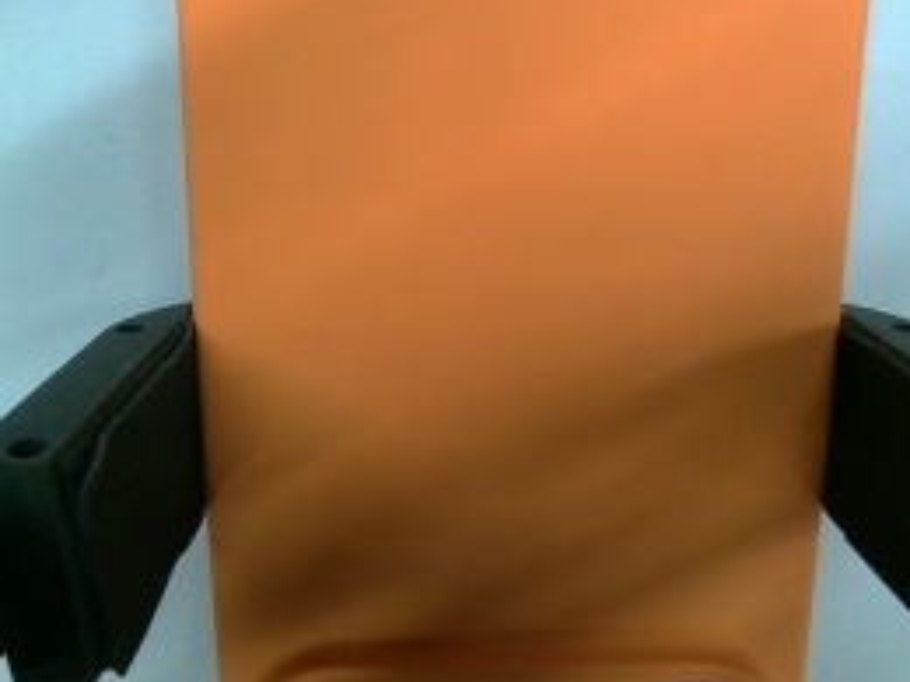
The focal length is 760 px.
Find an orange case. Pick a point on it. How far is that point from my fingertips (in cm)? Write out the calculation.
Where the fingertips would meet: at (529, 363), depth: about 11.2 cm
Orange case: at (519, 117), depth: about 7.8 cm
Forward = object depth - fingertip depth = 7.8 - 11.2 = -3.4 cm
Right of the fingertips: about -0.4 cm
Down from the fingertips: about -2.6 cm
Distance = sqrt(forward^2 + right^2 + down^2) = sqrt((-3.4)^2 + (-0.4)^2 + (-2.6)^2) = 4.3 cm
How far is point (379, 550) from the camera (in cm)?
8.7
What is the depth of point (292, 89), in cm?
7.8
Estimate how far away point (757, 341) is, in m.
0.083
